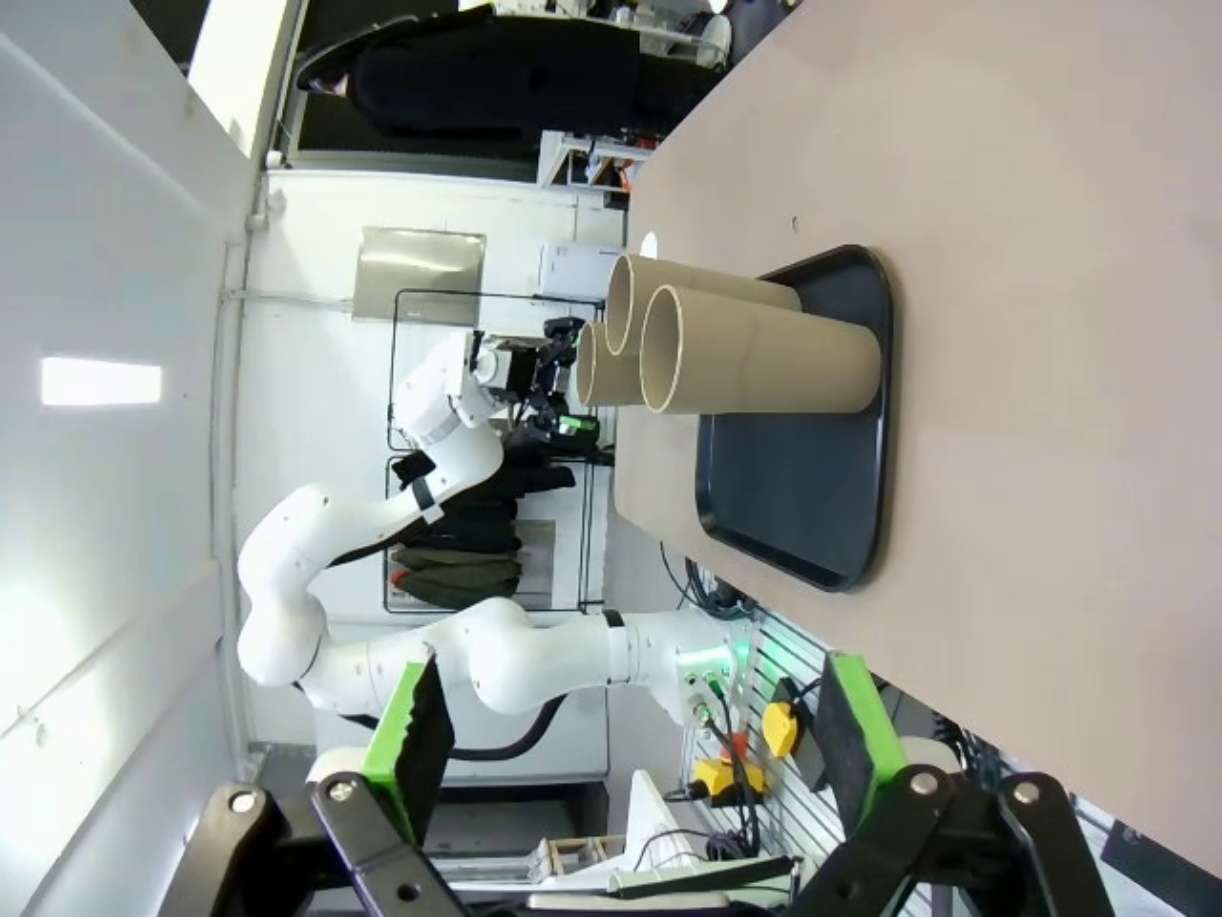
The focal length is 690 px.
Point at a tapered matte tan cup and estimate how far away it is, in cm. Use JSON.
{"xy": [718, 354], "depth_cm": 42.0}
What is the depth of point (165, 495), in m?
2.924
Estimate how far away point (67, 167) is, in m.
1.587
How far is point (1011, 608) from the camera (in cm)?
34.1
